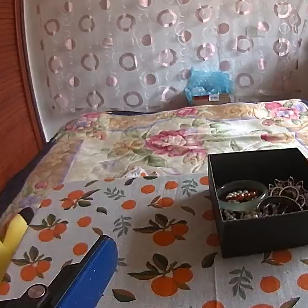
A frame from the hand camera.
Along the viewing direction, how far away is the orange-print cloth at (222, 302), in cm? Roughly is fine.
21 cm
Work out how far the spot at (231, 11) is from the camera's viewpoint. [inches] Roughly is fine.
70 in
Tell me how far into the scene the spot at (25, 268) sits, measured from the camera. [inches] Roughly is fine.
11 in
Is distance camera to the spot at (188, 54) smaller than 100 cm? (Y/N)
N
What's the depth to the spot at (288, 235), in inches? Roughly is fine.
9 in
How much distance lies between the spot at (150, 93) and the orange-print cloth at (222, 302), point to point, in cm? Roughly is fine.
202 cm
